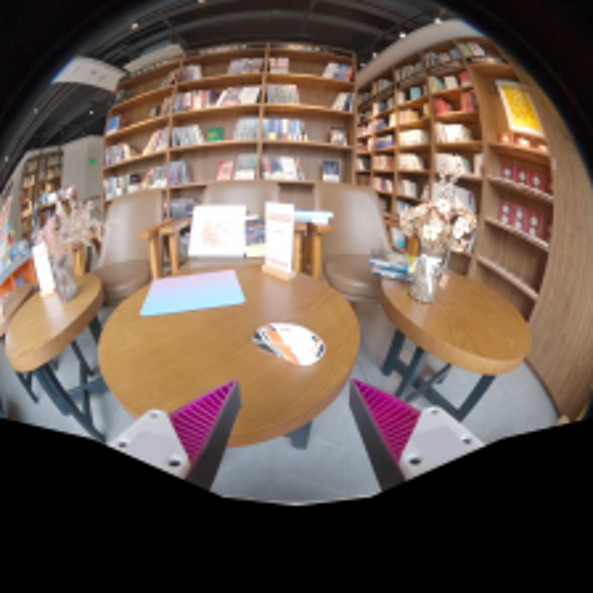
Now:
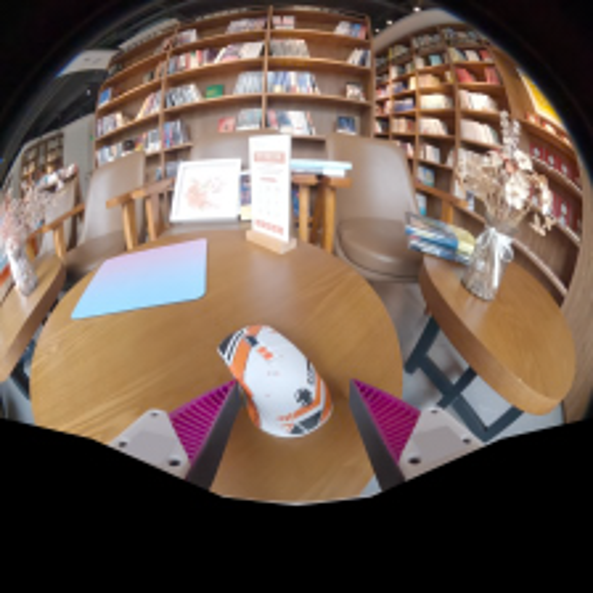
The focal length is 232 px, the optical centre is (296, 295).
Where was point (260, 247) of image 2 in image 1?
[272, 276]
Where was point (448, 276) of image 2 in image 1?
[399, 291]
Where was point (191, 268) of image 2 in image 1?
[230, 288]
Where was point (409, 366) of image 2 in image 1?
[385, 370]
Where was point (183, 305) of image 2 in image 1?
[233, 307]
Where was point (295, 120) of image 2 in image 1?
[285, 165]
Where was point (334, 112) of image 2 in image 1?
[320, 156]
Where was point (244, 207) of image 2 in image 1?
[249, 247]
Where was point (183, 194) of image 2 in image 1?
[199, 233]
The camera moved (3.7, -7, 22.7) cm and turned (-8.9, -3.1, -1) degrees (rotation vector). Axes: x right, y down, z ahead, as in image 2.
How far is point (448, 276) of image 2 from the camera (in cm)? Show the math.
Match in image 1: (399, 291)
Lens distortion: too large to triangulate
Depth by eye ≈ 38.4 cm
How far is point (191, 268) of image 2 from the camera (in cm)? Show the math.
Match in image 1: (230, 288)
Lens distortion: too large to triangulate
Depth by eye ≈ 36.0 cm
